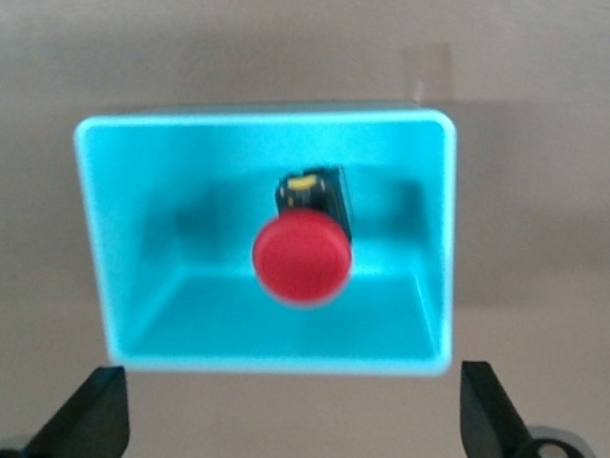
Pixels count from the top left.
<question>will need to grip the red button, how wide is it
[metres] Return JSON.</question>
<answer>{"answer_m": 0.037}</answer>
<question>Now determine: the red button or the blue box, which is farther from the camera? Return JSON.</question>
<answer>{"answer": "blue box"}</answer>
